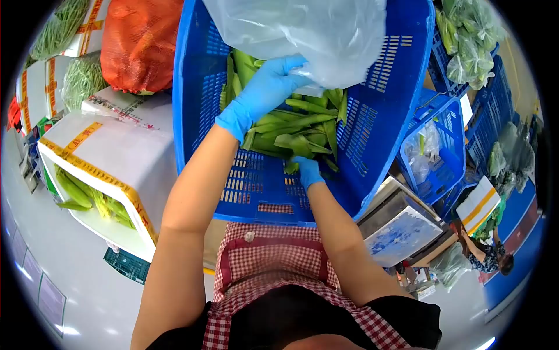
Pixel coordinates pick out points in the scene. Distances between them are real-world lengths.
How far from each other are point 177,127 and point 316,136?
0.441m

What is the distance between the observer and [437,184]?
94.2cm

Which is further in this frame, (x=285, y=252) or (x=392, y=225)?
(x=392, y=225)

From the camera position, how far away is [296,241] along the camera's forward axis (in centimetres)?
47.8

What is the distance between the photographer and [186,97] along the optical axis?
0.267 metres

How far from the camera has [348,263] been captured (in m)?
0.277

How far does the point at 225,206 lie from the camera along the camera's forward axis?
0.447m

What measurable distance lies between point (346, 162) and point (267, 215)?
11.31 inches

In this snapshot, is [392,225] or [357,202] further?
[392,225]

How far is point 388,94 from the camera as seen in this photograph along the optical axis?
1.107ft

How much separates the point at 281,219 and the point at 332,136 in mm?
326

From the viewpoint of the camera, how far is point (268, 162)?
0.631 meters

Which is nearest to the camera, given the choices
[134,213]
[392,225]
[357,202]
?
[134,213]

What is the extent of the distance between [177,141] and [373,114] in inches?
18.23

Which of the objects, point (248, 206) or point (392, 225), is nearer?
point (248, 206)

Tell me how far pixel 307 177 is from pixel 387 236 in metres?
0.507

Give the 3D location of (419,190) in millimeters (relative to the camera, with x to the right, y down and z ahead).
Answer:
(1098, 135, 1044)

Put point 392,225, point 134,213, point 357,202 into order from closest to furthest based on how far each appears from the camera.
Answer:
1. point 134,213
2. point 357,202
3. point 392,225

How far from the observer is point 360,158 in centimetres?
46.3

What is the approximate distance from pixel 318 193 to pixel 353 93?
0.350 m

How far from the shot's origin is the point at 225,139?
0.734 ft

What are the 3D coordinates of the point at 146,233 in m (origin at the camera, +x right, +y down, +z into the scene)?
(-0.322, 0.150, 0.340)

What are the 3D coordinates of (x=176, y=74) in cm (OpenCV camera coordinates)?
(-16.1, -16.0, 22.7)
